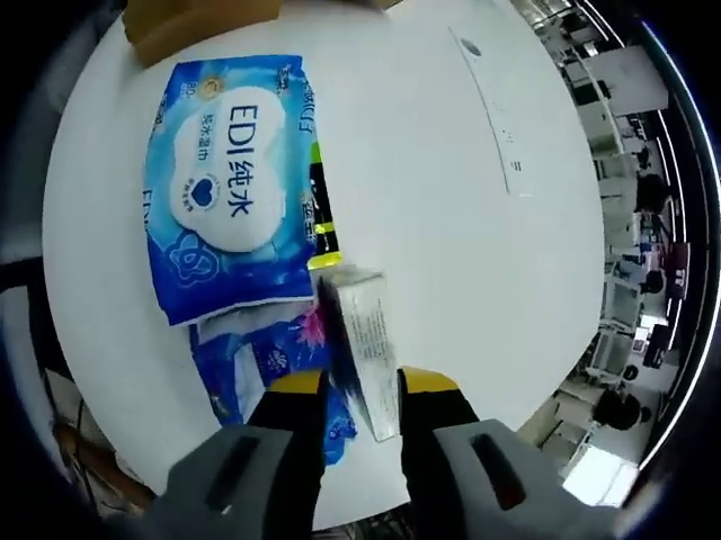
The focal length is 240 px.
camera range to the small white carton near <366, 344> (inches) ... 4.9
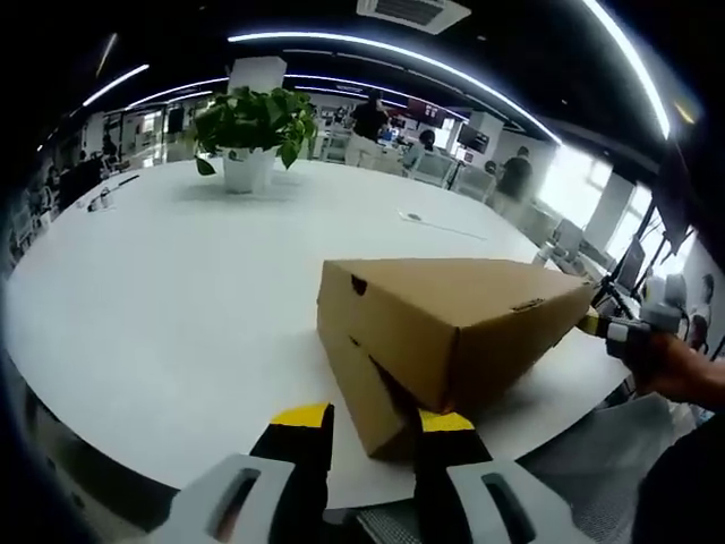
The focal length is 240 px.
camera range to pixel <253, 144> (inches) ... 16.4
